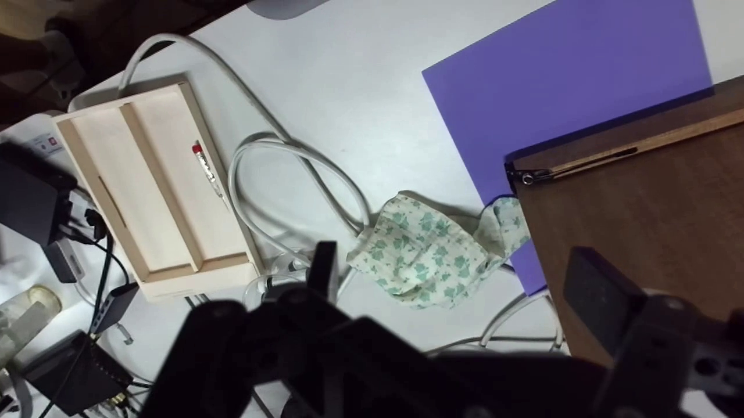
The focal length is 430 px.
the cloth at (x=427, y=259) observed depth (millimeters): 530
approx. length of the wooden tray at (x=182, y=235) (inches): 11.1
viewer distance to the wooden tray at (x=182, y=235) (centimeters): 59.9
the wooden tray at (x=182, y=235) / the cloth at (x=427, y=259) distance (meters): 0.344
